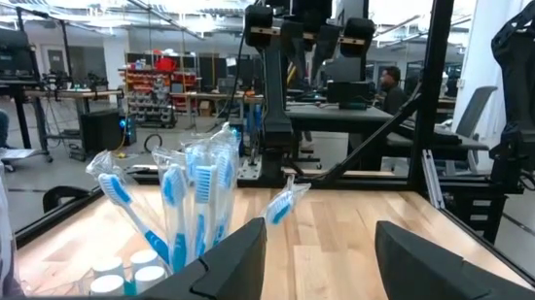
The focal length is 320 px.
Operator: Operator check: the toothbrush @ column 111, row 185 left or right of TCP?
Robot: left
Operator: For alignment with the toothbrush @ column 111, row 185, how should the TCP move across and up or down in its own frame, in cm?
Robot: 15.1 to the left and 3.4 down
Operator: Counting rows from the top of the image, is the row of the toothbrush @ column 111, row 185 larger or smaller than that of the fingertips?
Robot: smaller
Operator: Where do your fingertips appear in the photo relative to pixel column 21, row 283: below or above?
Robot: above
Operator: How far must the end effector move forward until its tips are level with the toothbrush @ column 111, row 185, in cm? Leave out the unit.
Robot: 12.9
